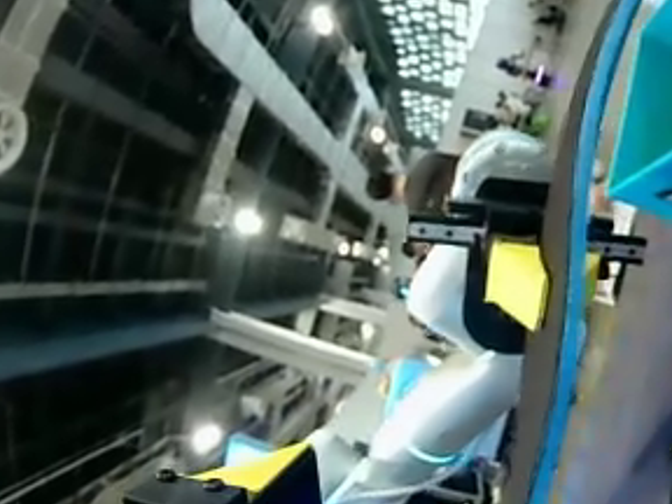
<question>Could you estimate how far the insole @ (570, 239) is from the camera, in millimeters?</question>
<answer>It's roughly 133 millimeters from the lens.</answer>
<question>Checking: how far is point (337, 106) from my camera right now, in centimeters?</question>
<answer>832.4 centimeters from the camera.</answer>
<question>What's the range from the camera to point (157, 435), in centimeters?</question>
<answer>Roughly 628.4 centimeters.</answer>
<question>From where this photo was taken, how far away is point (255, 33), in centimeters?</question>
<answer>615.7 centimeters from the camera.</answer>
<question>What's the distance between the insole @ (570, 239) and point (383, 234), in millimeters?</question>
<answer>~8023 millimeters</answer>
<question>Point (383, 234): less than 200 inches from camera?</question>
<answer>No</answer>
